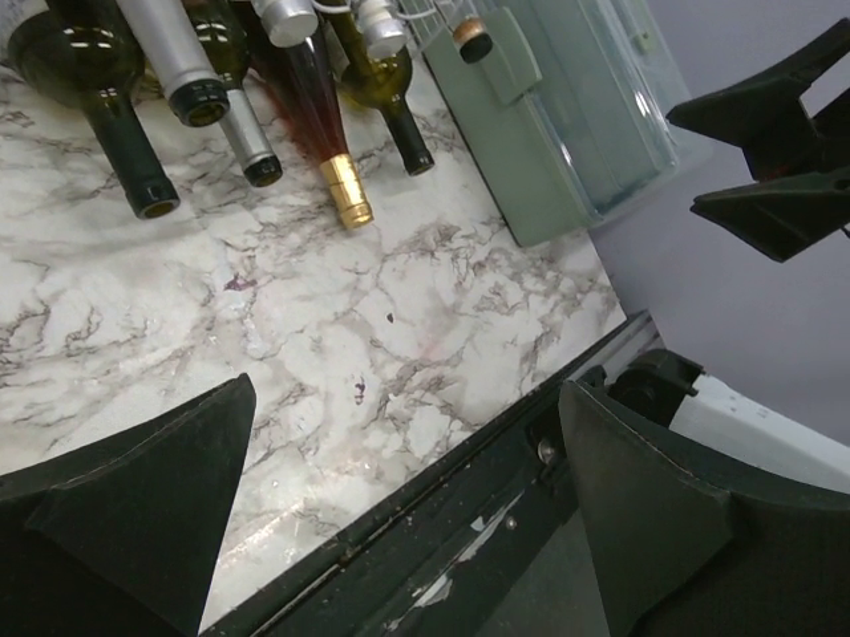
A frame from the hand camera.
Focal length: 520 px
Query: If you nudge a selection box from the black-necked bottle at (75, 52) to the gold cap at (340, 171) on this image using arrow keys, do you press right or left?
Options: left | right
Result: right
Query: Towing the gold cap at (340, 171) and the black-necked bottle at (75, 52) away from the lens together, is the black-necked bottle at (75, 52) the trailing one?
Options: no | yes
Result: yes
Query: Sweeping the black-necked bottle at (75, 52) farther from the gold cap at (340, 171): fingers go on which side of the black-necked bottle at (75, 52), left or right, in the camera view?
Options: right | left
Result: right
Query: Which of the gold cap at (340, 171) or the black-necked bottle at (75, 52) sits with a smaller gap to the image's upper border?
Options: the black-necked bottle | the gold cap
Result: the black-necked bottle
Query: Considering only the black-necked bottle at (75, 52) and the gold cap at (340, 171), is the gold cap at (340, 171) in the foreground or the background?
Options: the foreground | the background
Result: the background
